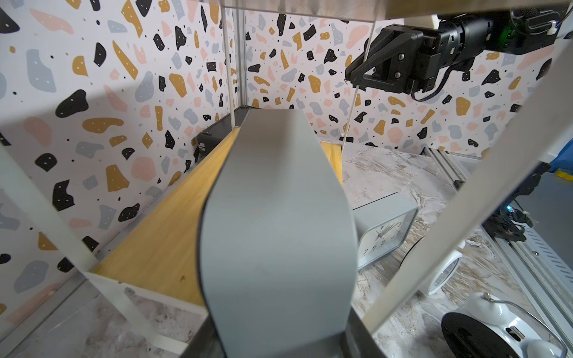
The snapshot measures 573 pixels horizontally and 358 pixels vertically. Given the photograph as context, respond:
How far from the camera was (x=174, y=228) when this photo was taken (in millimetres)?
189

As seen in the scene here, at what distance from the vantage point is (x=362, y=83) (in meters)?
0.295

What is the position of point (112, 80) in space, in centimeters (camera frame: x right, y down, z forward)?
(-28.4, -16.5, 33.4)

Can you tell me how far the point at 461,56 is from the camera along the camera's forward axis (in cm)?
28.6

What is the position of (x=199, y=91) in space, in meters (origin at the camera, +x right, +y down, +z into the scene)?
(-0.229, -0.244, 0.550)

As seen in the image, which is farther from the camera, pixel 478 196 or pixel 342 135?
pixel 342 135

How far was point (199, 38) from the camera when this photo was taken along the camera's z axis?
517mm

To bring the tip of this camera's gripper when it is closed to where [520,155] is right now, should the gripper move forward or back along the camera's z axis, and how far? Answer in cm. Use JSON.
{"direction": "back", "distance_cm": 4.6}

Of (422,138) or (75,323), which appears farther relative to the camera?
(422,138)

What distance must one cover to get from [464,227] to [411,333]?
315mm

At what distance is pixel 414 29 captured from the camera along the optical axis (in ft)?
0.872

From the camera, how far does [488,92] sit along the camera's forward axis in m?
0.636

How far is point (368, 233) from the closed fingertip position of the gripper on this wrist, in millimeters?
250

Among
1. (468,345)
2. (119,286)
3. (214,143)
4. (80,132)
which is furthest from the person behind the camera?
(214,143)

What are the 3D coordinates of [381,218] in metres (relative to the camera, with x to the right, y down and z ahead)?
(0.149, 0.047, 0.305)

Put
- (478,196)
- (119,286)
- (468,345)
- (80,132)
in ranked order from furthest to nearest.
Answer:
(80,132)
(468,345)
(119,286)
(478,196)

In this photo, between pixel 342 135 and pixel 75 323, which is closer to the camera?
pixel 75 323

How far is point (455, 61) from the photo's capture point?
29.3 cm

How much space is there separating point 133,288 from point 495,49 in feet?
1.645

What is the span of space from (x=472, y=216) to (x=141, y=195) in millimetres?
514

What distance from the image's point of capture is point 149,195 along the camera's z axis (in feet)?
1.471

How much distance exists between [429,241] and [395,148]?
839 mm

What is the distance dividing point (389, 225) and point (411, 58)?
0.745ft

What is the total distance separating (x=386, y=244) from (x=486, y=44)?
321 mm

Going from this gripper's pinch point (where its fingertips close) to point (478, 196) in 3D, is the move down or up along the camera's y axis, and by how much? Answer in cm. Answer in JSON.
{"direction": "up", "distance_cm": 4.8}

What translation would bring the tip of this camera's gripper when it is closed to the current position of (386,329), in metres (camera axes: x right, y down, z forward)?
(0.147, 0.142, 0.191)

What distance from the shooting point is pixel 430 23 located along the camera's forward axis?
0.253m
